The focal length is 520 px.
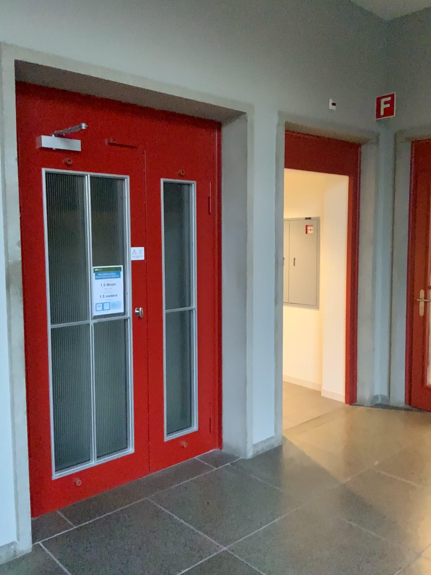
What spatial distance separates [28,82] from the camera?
2658 millimetres

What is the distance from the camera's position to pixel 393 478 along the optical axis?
3.33 meters

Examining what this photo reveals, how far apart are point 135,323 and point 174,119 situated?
4.46 ft

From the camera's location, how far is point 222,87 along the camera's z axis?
332 cm

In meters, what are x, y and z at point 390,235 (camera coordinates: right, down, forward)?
(1.57, -0.47, 4.64)

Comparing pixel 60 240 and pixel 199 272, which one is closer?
pixel 60 240

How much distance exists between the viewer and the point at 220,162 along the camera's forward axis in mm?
3599

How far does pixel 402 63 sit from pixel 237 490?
3801 millimetres

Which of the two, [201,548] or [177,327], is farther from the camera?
[177,327]

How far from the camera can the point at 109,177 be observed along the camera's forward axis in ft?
10.1

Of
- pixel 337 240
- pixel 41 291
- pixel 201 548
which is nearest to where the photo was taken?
pixel 201 548

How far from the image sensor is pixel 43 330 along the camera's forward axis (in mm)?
2860

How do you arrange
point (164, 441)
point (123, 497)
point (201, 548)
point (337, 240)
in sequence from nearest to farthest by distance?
point (201, 548), point (123, 497), point (164, 441), point (337, 240)

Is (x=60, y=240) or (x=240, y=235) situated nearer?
(x=60, y=240)

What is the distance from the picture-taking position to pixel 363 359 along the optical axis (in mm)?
4734

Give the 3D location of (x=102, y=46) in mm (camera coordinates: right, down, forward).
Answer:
(-601, -1273, 2701)

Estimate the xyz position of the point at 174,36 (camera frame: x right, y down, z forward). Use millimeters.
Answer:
(-243, -1489, 3037)

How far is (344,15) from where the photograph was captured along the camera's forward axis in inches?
165

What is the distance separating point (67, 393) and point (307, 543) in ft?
5.13

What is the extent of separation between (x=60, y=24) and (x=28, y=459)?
7.47 ft

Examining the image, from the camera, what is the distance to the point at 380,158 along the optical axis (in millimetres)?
4535

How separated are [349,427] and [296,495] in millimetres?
1229

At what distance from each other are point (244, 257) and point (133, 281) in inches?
33.0
